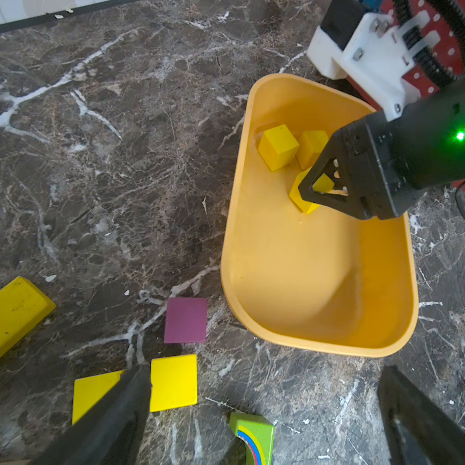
(1) Is moving left what the yellow cube at (279, 144) must do to come in line with the stationary gripper?
Solution: yes
(2) If a person carried the yellow bar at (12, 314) to the yellow cube at (279, 144), would they be moving it farther from the camera or closer to the camera?
Solution: farther
(3) Horizontal direction for moving the yellow bar to the yellow cube at (279, 144)? (left/right)
Solution: right
(4) Down or up in the picture: which way must the yellow cube at (279, 144) go to end up at the yellow bar?
Solution: down
